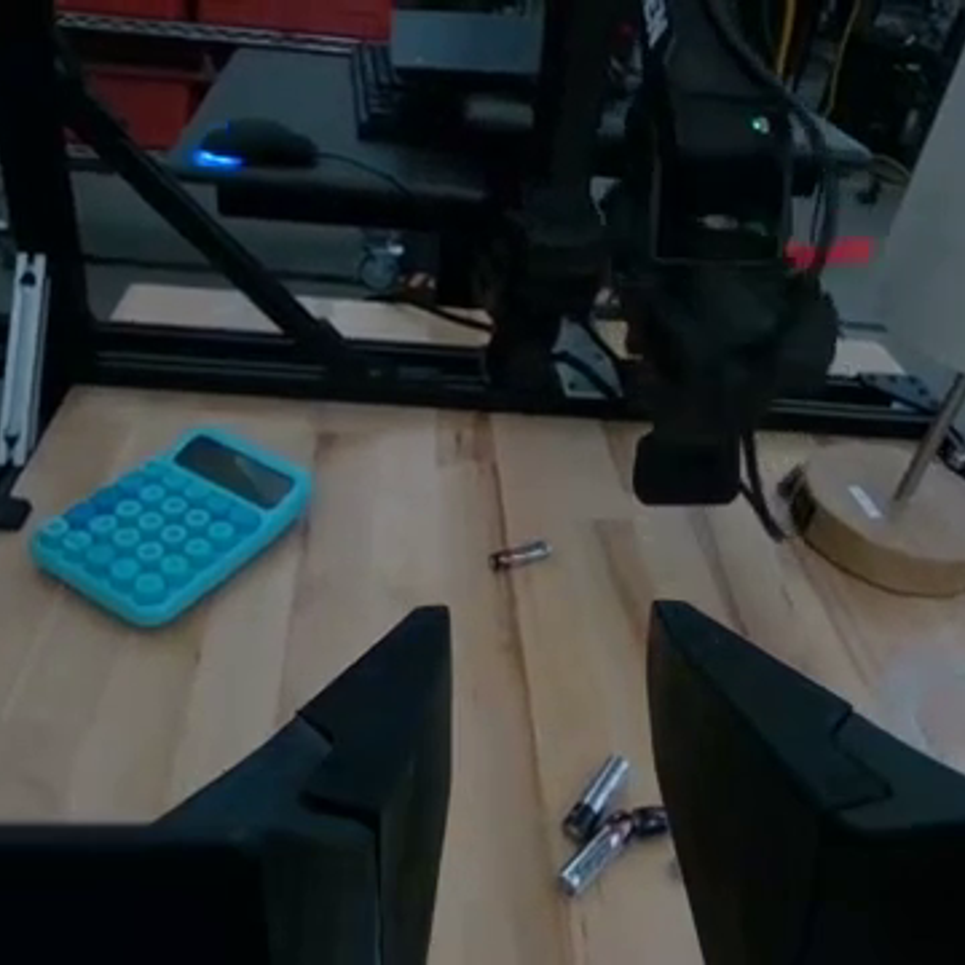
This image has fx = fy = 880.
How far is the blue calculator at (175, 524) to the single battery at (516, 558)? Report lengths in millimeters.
217
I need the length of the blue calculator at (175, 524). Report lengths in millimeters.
160
